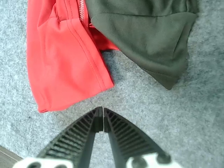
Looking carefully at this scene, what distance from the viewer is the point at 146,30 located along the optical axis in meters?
0.18

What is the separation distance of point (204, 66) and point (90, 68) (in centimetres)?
13.7

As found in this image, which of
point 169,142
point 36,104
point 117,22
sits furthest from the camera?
point 36,104

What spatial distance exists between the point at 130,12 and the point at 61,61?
0.335ft

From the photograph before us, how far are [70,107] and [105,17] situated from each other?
0.14 metres

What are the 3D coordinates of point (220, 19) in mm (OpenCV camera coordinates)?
(124, -74, 180)

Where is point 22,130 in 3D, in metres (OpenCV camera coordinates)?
(-0.156, 0.081, 0.279)

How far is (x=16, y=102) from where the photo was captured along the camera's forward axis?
28.4 centimetres

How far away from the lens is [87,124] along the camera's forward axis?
4.28 inches

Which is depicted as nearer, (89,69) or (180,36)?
(180,36)

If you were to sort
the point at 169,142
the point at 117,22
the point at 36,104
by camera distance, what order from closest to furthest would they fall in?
the point at 117,22
the point at 169,142
the point at 36,104

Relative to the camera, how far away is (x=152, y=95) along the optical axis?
206mm

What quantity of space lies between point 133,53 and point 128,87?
57mm

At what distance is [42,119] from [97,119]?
183 mm

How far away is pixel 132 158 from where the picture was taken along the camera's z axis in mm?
79

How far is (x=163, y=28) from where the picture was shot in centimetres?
17.7

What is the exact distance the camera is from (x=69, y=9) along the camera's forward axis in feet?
0.68

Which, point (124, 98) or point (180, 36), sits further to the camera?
point (124, 98)

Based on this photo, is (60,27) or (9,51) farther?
(9,51)

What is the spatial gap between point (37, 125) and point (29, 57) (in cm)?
11.5

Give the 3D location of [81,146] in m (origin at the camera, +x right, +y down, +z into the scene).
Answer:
(-0.016, 0.034, 0.088)

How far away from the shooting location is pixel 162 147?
0.20m

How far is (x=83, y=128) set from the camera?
4.12 inches
